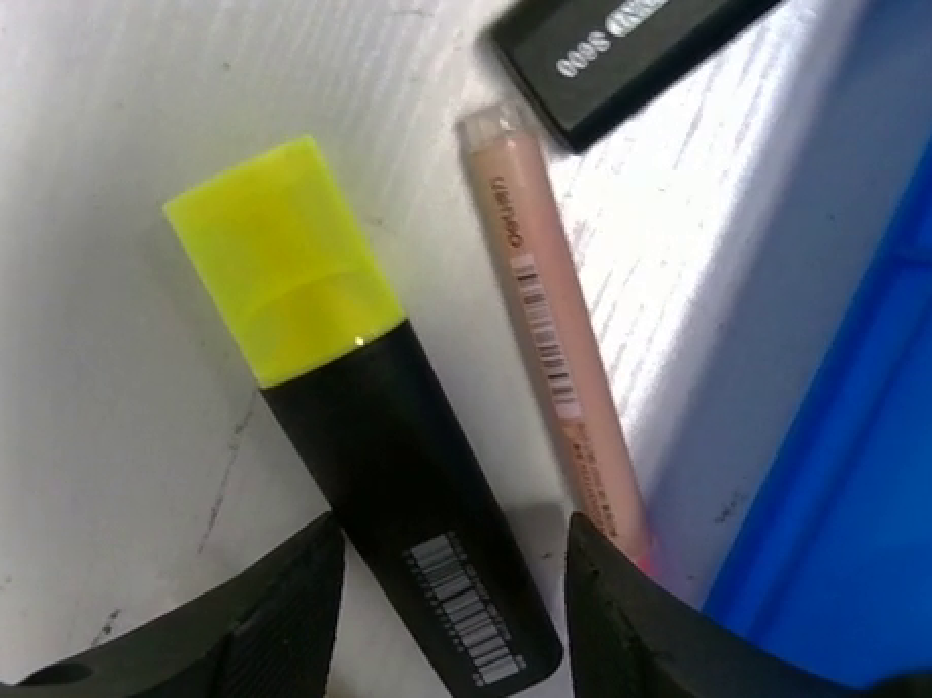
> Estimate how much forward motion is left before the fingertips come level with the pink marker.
approximately 0.03 metres
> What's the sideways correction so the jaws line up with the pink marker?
0.01 metres right
